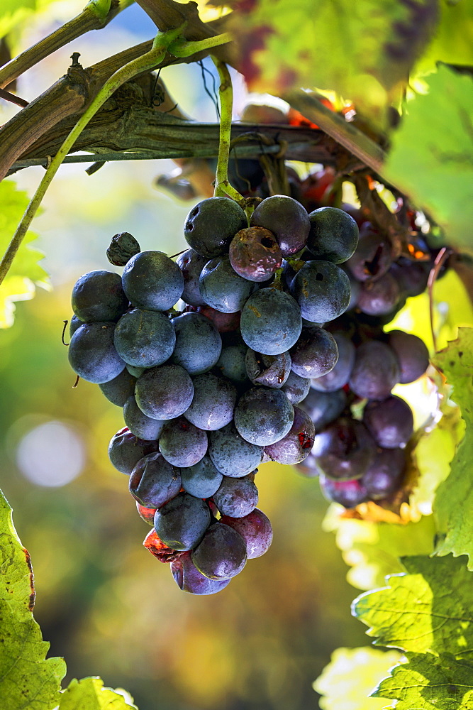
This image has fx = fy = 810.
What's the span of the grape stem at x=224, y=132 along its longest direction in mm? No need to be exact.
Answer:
Looks like 39 millimetres.
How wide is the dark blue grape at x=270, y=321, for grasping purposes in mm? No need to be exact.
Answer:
About 16 millimetres across.
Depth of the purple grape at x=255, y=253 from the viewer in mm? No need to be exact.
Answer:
It's roughly 206 millimetres from the lens.
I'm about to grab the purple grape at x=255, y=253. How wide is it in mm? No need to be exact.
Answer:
Maybe 14 millimetres.
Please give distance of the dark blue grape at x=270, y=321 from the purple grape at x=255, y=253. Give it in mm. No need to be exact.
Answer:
Close to 18 millimetres.
